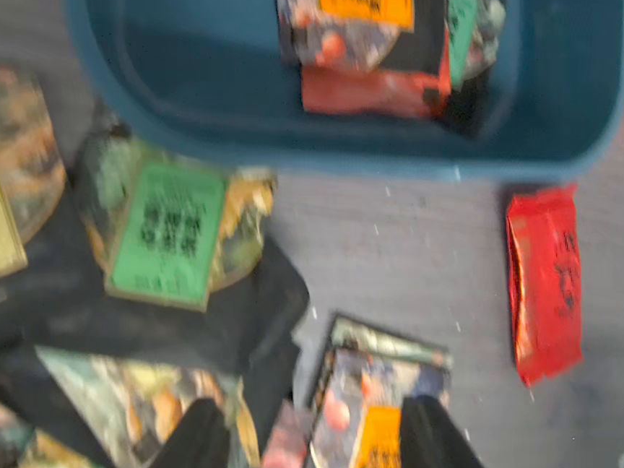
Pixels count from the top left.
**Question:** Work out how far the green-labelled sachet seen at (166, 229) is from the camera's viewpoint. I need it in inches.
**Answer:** 7.3

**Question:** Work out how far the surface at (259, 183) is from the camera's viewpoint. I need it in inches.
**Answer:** 8.0

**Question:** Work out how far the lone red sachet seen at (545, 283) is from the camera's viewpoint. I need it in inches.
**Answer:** 11.7

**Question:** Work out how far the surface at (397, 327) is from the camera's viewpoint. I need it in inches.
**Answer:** 10.5

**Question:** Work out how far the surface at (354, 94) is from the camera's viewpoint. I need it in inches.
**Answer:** 8.9

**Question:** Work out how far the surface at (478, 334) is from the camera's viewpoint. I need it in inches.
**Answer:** 11.6

